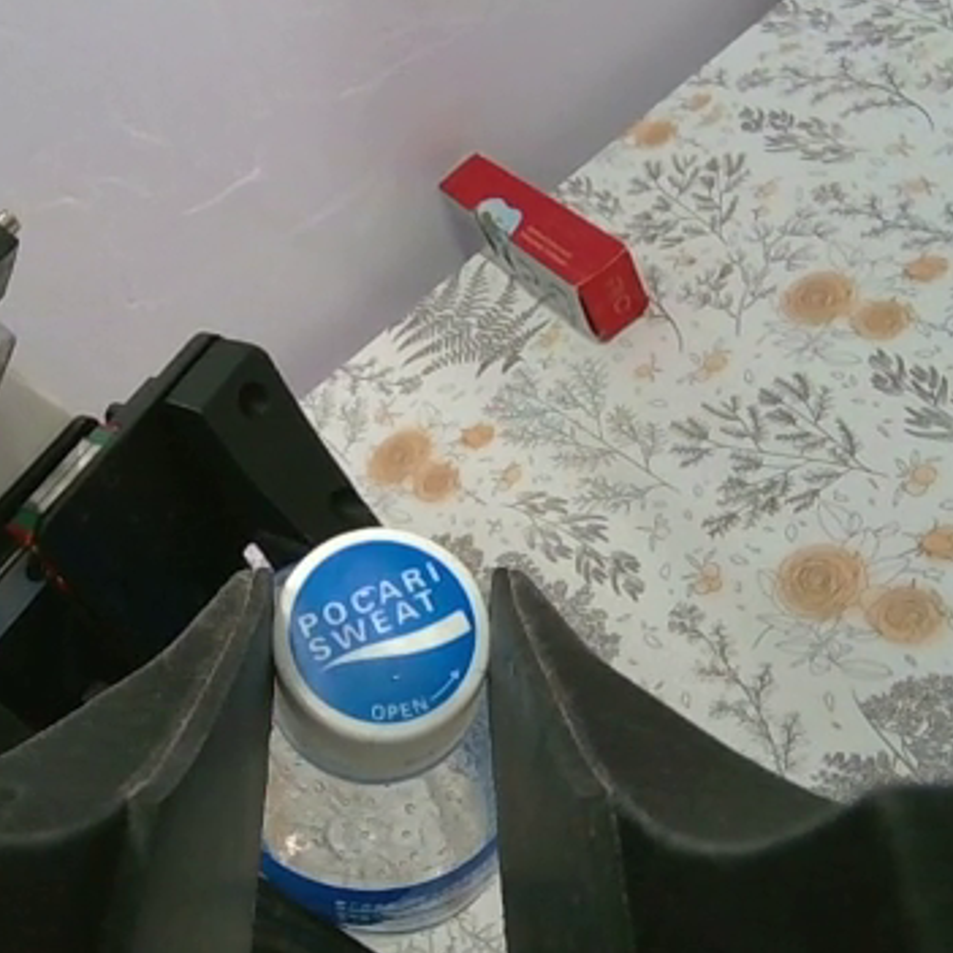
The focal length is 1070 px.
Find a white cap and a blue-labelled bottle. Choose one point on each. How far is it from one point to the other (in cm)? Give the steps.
White cap: at (378, 623), depth: about 13.5 cm
Blue-labelled bottle: at (378, 834), depth: about 16.8 cm
Gap across the image: about 3.9 cm
Depth gap = 16.8 - 13.5 = 3.3 cm
Straight-line distance = sqrt(gap across the image^2 + depth gap^2) = sqrt(3.9^2 + 3.3^2) = 5.1 cm
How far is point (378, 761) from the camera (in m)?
0.134
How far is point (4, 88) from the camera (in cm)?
61.8
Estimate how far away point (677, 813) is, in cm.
7.0
